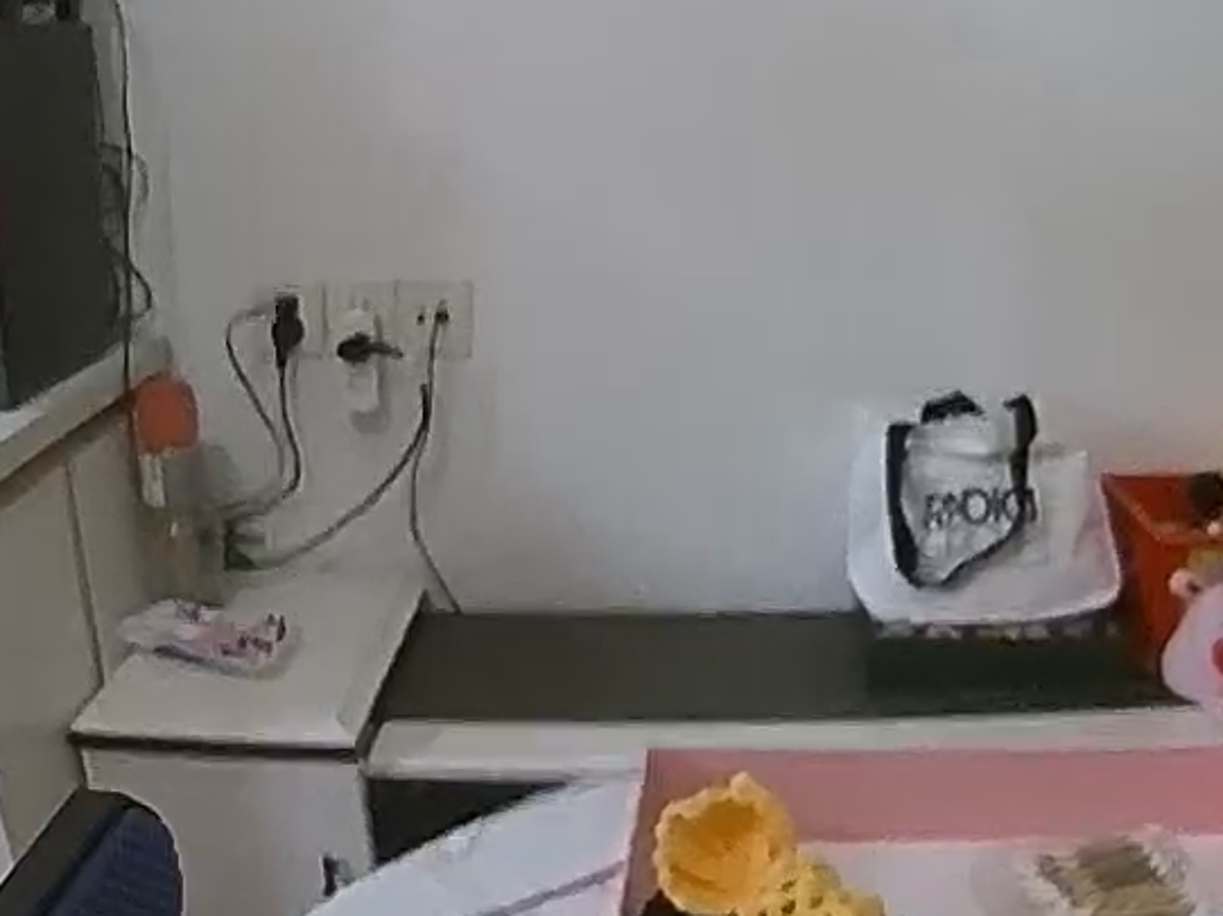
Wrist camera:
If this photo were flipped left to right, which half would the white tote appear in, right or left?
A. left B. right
A
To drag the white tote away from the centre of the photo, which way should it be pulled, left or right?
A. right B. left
A
